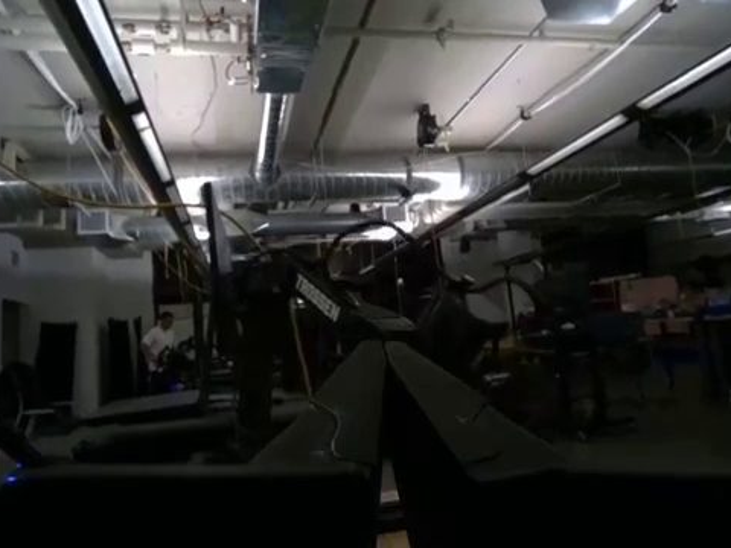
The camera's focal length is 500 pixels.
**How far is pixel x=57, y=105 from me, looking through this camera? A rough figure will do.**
328 centimetres

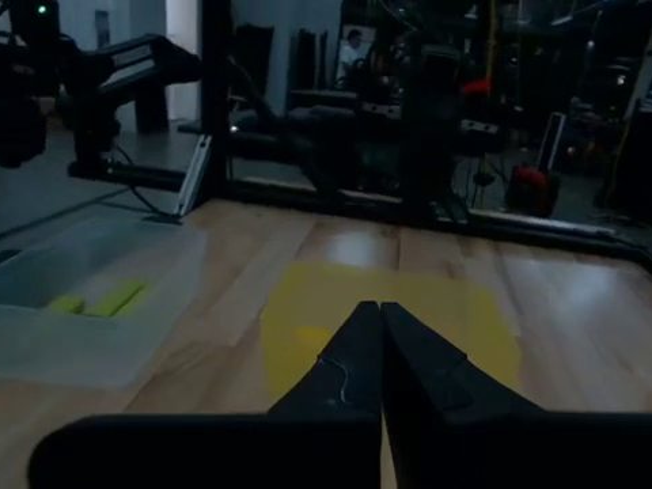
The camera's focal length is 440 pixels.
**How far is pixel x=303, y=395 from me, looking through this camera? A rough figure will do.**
6 centimetres

